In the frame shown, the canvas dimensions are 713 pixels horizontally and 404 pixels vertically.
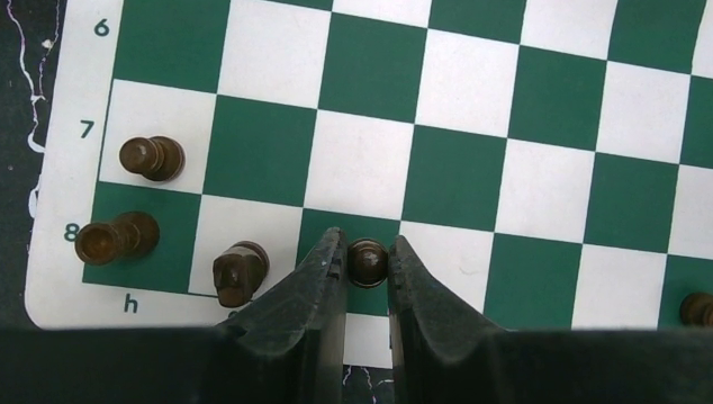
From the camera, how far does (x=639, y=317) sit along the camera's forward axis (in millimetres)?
193

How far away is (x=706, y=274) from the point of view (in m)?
0.194

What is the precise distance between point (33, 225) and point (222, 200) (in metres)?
0.067

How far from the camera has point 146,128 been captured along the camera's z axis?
177 millimetres

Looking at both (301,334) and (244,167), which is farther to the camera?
(244,167)

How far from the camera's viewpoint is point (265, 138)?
180 mm

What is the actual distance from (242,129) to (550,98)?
4.68 inches

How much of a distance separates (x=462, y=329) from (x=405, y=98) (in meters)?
0.121

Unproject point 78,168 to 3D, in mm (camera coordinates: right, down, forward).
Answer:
(-99, -12, 176)

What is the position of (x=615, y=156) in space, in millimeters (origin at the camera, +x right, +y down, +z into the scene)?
(104, -18, 189)

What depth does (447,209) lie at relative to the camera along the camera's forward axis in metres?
0.185

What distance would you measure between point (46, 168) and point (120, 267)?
4.4 centimetres

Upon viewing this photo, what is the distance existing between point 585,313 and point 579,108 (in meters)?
0.081

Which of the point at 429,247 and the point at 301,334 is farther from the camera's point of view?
the point at 429,247

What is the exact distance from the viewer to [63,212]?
0.176 metres

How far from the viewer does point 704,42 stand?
0.190 meters

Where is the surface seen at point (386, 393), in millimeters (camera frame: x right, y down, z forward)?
(12, 73, 188)

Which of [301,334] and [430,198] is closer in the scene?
[301,334]

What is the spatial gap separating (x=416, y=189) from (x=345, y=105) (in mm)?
41

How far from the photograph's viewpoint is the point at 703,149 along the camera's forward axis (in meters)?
0.192

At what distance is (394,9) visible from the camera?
0.593 ft
